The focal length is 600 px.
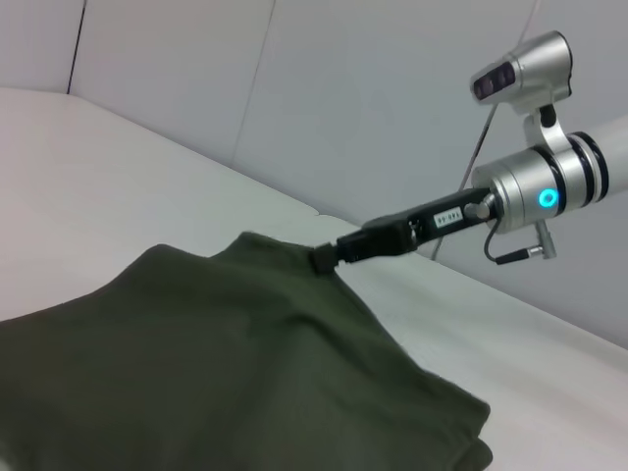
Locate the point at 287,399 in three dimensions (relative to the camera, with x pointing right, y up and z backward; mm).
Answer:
(-13, -108, -402)

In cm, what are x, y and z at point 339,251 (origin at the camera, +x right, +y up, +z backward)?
(2.8, -1.1, -53.0)

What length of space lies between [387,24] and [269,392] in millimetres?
646

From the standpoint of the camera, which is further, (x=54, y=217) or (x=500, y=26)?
(x=500, y=26)

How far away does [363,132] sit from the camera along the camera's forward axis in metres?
0.916

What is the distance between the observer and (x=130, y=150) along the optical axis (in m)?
0.925

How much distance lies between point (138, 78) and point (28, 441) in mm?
894

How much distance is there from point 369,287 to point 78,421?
409 millimetres

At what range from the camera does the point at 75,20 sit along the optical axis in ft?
3.627

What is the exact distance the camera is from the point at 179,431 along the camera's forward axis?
348mm

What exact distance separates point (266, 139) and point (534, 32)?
0.433 m

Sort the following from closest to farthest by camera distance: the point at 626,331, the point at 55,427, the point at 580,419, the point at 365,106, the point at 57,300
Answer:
the point at 55,427
the point at 57,300
the point at 580,419
the point at 626,331
the point at 365,106

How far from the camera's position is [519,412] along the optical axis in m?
0.510

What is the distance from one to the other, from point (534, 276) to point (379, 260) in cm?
21.6

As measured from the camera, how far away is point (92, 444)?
320 millimetres

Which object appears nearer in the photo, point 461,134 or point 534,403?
point 534,403

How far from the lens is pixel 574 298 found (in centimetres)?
80.4

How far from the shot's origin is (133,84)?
1.102m

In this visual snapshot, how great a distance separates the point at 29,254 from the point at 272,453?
28.1 centimetres

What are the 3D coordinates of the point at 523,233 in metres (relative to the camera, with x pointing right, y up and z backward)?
(0.296, 0.009, -0.825)

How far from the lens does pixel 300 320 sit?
0.481 m

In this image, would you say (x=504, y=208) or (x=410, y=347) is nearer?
(x=504, y=208)

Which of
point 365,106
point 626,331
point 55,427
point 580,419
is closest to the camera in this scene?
point 55,427
